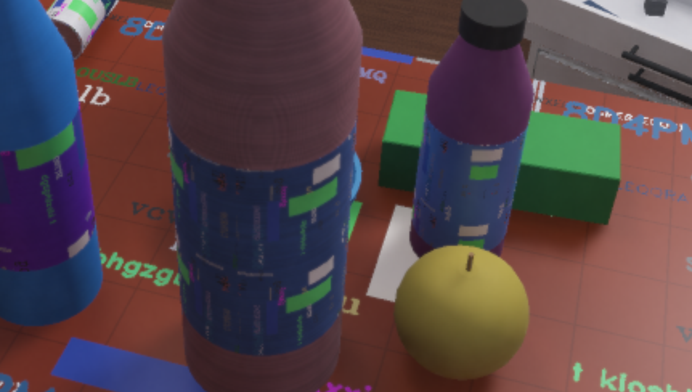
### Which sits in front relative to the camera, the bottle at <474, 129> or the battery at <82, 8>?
the bottle

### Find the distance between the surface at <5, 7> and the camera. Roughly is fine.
roughly 0.43 m

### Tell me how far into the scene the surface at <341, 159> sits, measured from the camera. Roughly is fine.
roughly 0.43 m

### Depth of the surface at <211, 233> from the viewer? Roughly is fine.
roughly 0.44 m

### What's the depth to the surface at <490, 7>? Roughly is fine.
roughly 0.50 m

